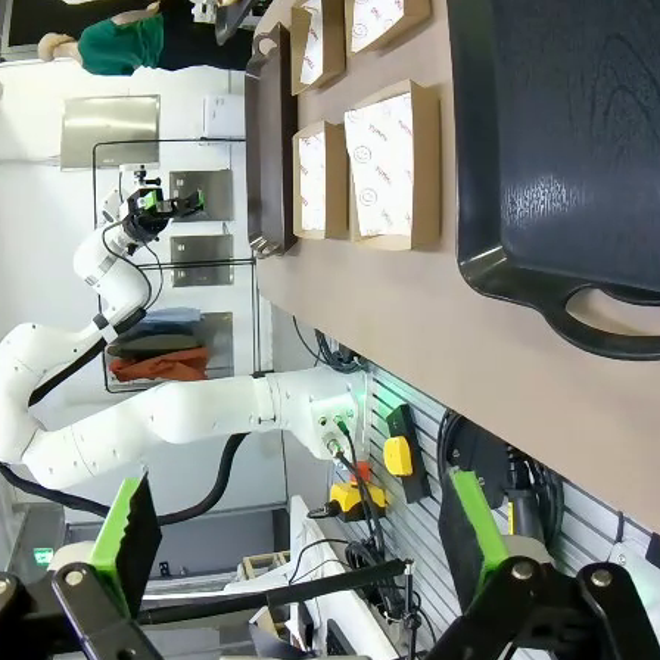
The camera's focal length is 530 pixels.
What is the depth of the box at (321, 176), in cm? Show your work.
Real size ≈ 14.4 cm
Edge pixels: (321, 123), (321, 237)
Size in the image = 237 − 123 = 114 px
Depth = focal length × real size ÷ size in the image = 530 × 14.4 ÷ 114 = 66.9 cm
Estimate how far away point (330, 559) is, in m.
1.004
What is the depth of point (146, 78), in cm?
391.6
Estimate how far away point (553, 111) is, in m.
0.277
